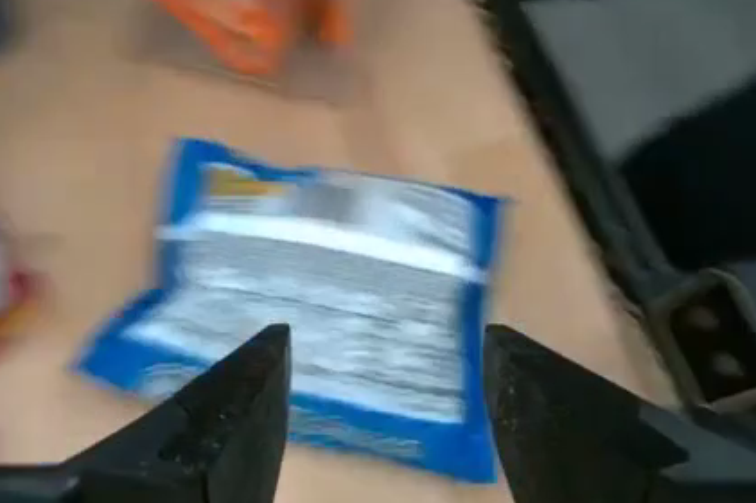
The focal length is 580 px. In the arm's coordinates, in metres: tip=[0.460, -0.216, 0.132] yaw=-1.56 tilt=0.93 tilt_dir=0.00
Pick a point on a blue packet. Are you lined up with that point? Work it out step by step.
Blue packet: at (324, 315)
Going straight down, the gripper lands at: (353, 484)
Error right in the picture ≈ -0.011 m
Error up in the picture ≈ 0.051 m
Picture right, in the arm's axes = (cos(yaw), sin(yaw)) = (cos(-1.56), sin(-1.56)) = (0.011, -1.000)
Picture up, in the arm's axes = (-sin(yaw), cos(yaw)) = (1.000, 0.011)
Move = error right * picture right + error up * picture up = -0.011 * (0.011, -1.000) + 0.051 * (1.000, 0.011) = (0.051, 0.012) m
Goal = tip + move = (0.460, -0.216) + (0.051, 0.012) = (0.511, -0.204) m
Length of the move = sqrt(0.051^2 + 0.012^2) = 0.052 m
Lined up (within 0.02 m)? 0.052 >= 0.02, so no
